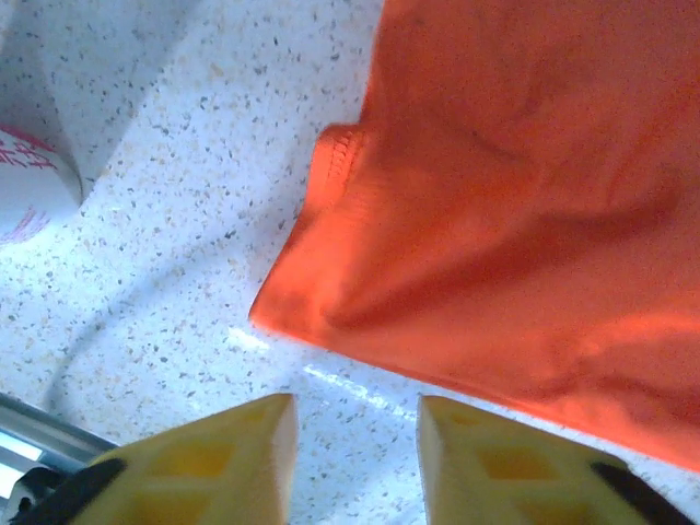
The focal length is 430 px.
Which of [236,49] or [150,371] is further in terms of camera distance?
[150,371]

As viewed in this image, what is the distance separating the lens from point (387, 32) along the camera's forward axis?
192mm

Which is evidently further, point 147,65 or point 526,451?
point 147,65

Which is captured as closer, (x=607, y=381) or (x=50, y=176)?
(x=50, y=176)

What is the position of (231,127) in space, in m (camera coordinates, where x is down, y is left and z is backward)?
(-0.064, 0.057, -0.203)

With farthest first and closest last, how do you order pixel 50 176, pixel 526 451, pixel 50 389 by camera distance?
pixel 50 389
pixel 50 176
pixel 526 451

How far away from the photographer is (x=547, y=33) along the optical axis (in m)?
0.189

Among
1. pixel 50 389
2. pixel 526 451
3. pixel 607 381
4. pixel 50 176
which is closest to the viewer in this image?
pixel 526 451

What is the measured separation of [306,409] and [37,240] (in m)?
0.164

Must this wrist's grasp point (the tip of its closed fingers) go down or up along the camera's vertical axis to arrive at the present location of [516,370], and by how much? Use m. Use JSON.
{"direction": "down", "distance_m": 0.020}

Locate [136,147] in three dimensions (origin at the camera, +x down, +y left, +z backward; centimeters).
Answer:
(-5.6, 10.5, -20.7)

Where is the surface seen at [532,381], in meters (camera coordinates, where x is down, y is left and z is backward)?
(0.060, -0.091, -0.212)

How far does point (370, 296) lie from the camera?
0.681 ft

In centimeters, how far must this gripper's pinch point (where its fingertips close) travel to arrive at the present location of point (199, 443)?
3.5

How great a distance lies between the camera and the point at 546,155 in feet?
0.640

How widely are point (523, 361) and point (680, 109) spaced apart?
136 millimetres

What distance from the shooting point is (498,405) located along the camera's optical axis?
0.711ft

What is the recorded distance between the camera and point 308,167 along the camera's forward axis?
0.669 feet

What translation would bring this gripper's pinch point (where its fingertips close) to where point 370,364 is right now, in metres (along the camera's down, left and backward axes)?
(0.018, -0.009, -0.124)

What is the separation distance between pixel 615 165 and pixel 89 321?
0.894ft

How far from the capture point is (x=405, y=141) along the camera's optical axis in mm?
198

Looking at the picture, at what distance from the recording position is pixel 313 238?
0.206 meters

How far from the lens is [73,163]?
0.210 m

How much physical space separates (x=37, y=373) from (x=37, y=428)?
0.031 m

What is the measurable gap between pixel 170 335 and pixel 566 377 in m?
0.202

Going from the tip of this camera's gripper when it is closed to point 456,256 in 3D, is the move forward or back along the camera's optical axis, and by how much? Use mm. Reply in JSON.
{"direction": "forward", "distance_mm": 109}

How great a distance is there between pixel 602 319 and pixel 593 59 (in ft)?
0.395
